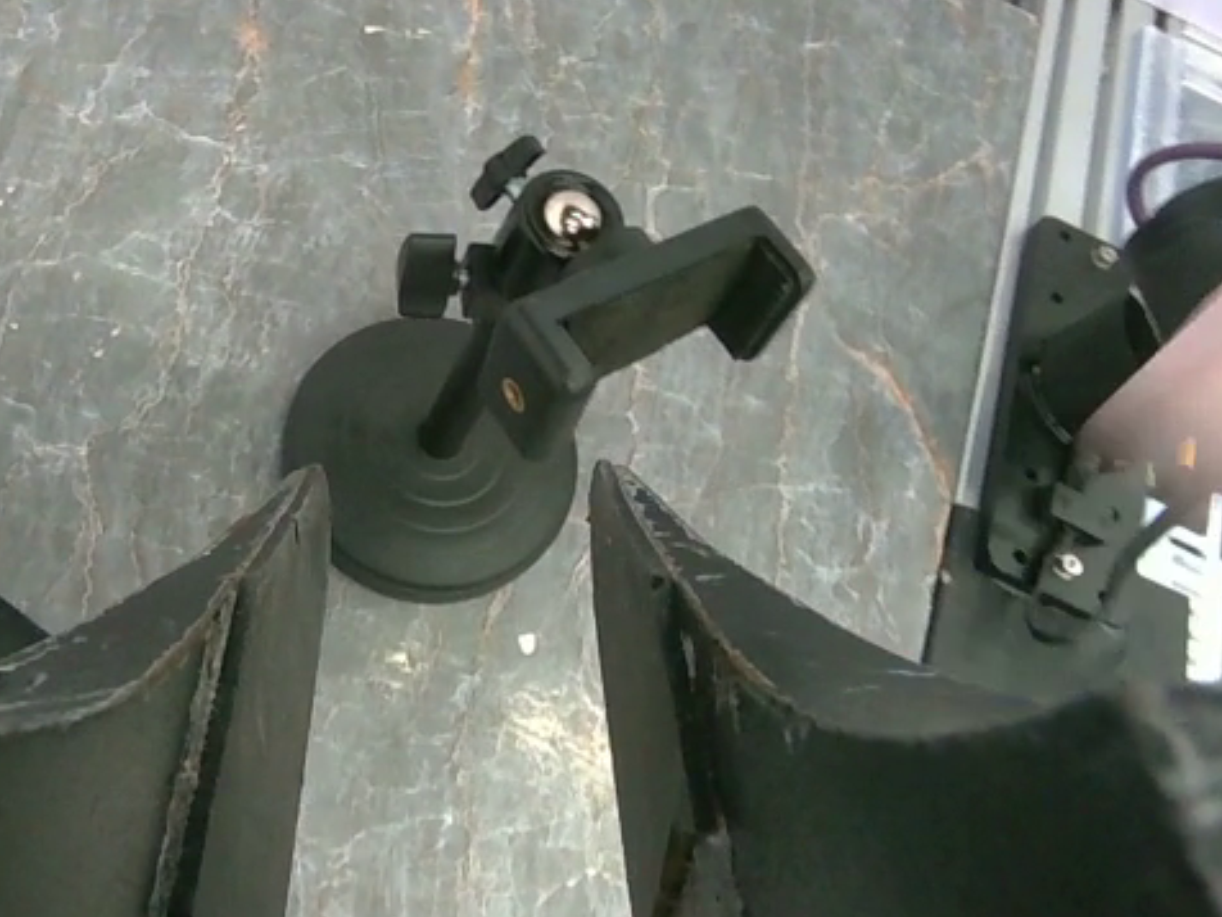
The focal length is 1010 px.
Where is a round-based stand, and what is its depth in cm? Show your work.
Pixel: (424, 530)
Endpoints: (321, 357), (517, 572)
Size in the image = √((517 - 321)² + (572 - 357)²) = 291 px
Actual size ≈ 10.9 cm
Distance = focal length · actual size / size in the image = 1010 · 10.9 / 291 = 37.8 cm
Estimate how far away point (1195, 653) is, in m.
0.422
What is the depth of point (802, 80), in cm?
51.9
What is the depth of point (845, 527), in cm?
41.6
